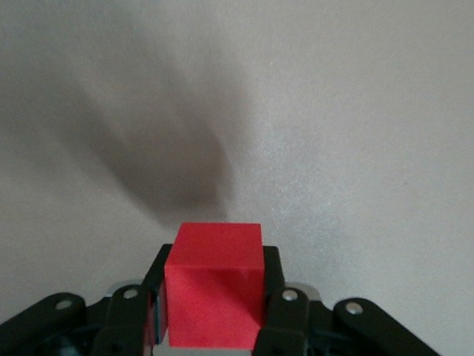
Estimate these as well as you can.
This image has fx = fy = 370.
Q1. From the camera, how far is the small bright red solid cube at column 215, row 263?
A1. About 5.2 in.

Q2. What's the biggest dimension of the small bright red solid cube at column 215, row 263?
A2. I'd put the small bright red solid cube at column 215, row 263 at 1.9 in.

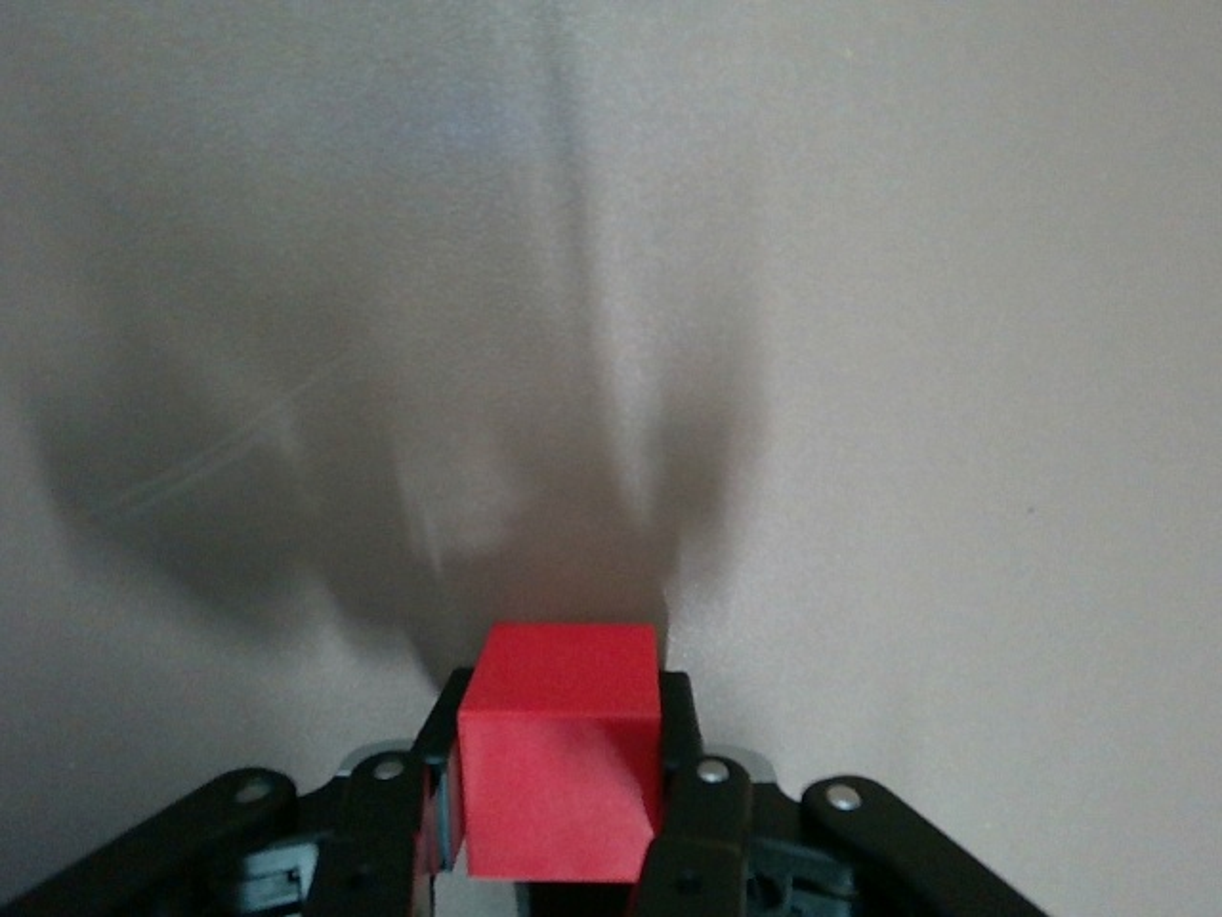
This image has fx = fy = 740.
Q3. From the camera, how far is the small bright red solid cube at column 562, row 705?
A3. About 5.3 in.

